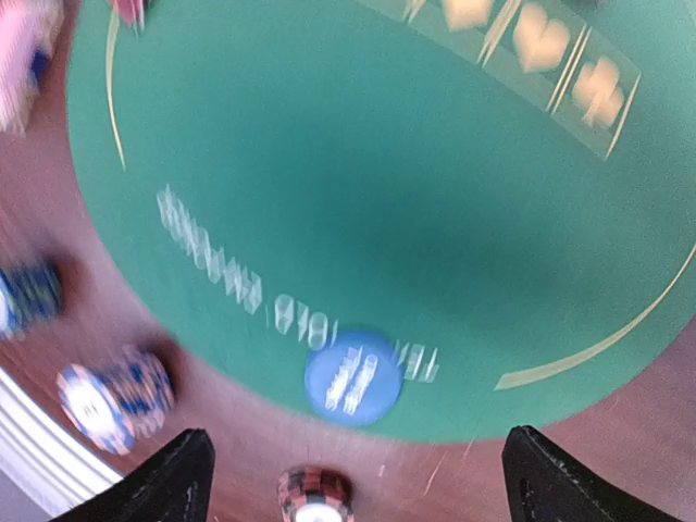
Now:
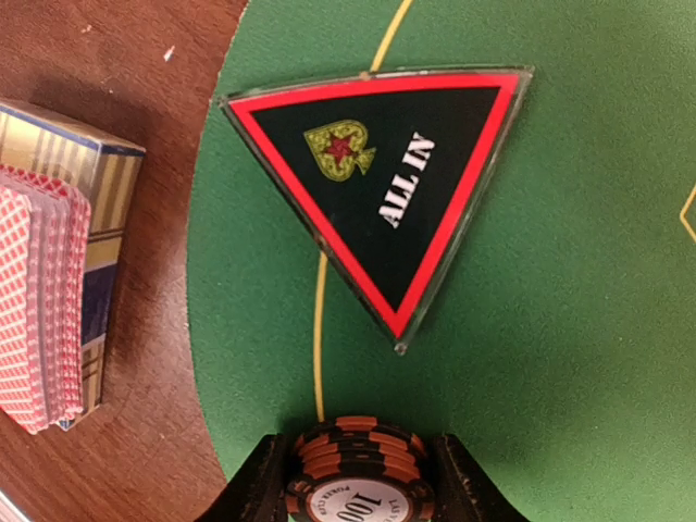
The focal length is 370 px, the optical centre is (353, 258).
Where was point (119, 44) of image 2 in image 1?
out of view
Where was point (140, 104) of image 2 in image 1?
out of view
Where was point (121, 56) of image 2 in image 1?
out of view
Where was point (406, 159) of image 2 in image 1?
out of view
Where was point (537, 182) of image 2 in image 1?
out of view
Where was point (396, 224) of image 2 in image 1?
out of view
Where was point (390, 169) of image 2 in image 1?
out of view
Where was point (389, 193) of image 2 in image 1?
out of view
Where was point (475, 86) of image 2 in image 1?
out of view
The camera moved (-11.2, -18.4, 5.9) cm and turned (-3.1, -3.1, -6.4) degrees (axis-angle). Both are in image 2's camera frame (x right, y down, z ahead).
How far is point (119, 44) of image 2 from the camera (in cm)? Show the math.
Match in image 1: out of view, so can't triangulate
Depth ~ 8.1 cm
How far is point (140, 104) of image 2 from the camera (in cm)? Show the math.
Match in image 1: out of view, so can't triangulate
Depth ~ 8.4 cm
